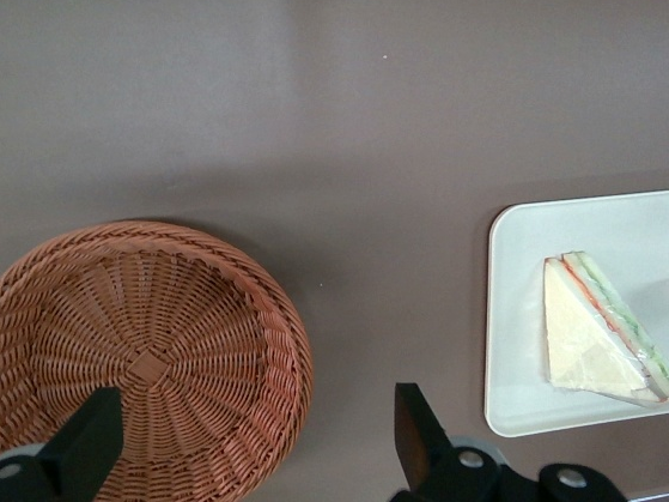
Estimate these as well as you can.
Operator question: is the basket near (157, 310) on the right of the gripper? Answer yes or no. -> No.
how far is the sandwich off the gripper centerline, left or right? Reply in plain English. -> To be in line with the sandwich, the fingertips should slide 12 in to the right.
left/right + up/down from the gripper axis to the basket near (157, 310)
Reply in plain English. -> The sideways and vertical offset from the gripper's axis to the basket near (157, 310) is 4 in to the left and 3 in down.
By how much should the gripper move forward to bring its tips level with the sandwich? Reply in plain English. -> The along-axis distance from the fingertips to the sandwich works out to 10 in.
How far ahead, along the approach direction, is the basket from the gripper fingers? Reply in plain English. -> The along-axis distance from the fingertips to the basket works out to 10 in.
